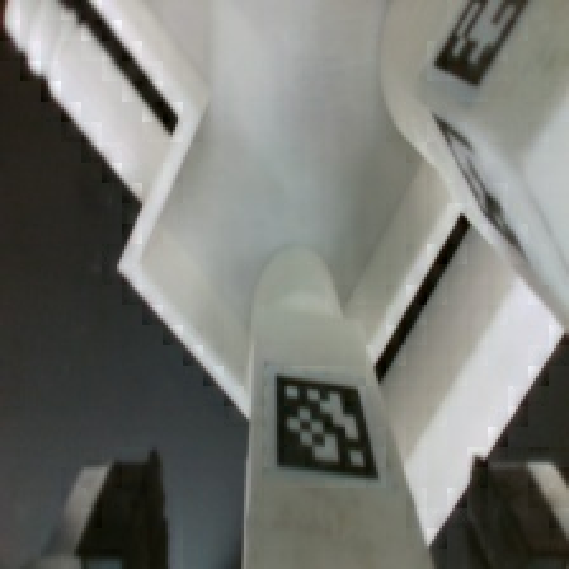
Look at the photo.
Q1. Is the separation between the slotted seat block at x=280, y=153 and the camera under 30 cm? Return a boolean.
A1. true

